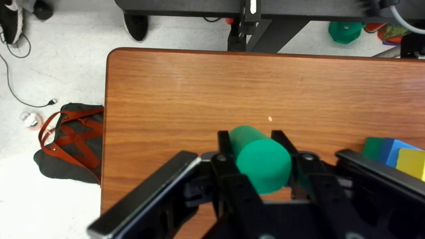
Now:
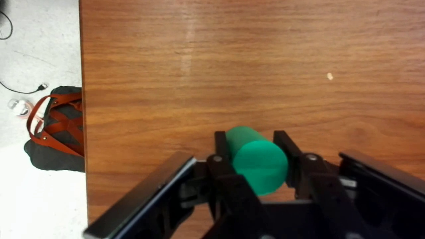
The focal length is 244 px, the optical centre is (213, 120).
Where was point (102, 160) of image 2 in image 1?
[113, 168]
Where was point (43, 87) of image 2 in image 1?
[53, 102]
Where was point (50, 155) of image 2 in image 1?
[57, 164]
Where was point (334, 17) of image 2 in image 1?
[273, 80]
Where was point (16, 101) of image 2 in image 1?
[28, 114]
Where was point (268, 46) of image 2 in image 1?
[229, 97]
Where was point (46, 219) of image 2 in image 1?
[45, 225]
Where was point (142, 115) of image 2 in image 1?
[143, 139]
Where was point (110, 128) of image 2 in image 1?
[121, 147]
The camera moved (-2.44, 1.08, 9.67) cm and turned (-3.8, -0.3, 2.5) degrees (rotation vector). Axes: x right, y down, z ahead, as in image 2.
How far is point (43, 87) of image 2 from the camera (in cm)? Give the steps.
Match in image 1: (53, 102)
Lens distortion: small
Corrected for the turn = (53, 102) rotated by (3.8, 0.3, -2.5) degrees = (53, 93)
Parallax in x = 53 − 43 = 10 px
Pixels from centre = 53 − 213 = -160 px
Depth = (focal length × move right − pixels from centre × move ahead) ÷ parallax = (244 × (-2.44) − (-160) × 9.67) ÷ 10 = (-595.36 − (-1547.2)) ÷ 10 = 951.84 ÷ 10 = 95.2 cm
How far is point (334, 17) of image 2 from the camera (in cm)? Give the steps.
Match in image 1: (273, 80)
Lens distortion: small
Corrected for the turn = (273, 80) rotated by (3.8, 0.3, -2.5) degrees = (273, 60)
Parallax in x = 273 − 334 = -61 px
Pixels from centre = 273 − 213 = 60 px
Depth = (focal length × move right − pixels from centre × move ahead) ÷ parallax = (244 × (-2.44) − 60 × 9.67) ÷ (-61) = (-595.36 − 580.2) ÷ (-61) = -1175.56 ÷ (-61) = 19.3 cm
